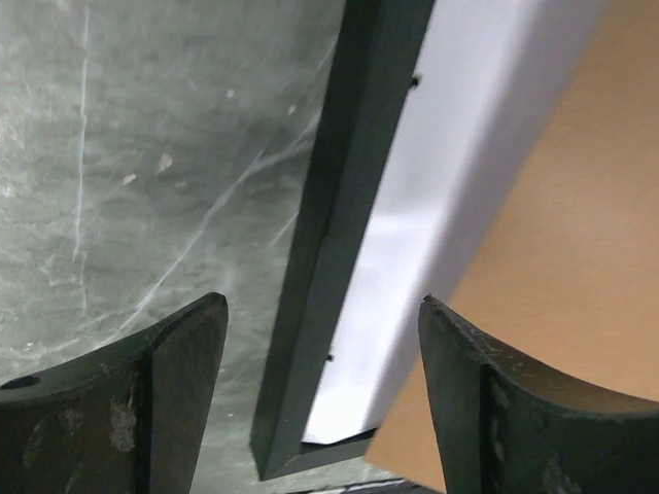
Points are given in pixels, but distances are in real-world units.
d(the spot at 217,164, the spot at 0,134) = 65 mm
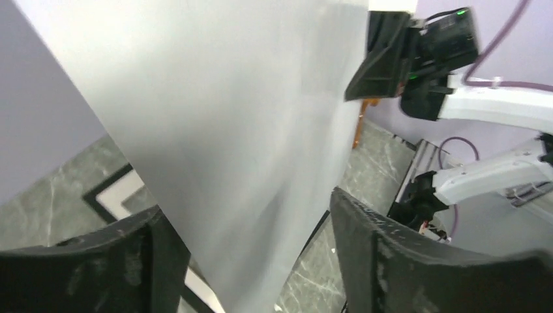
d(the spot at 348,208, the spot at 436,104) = 386 mm
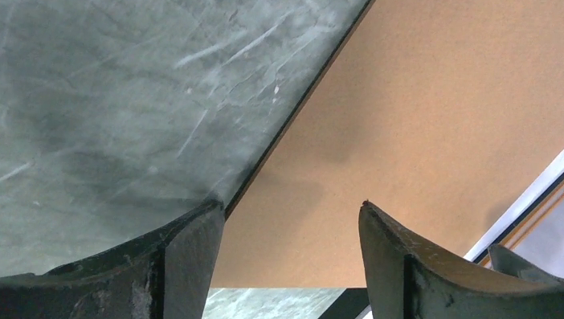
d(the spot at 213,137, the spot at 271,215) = 57 mm
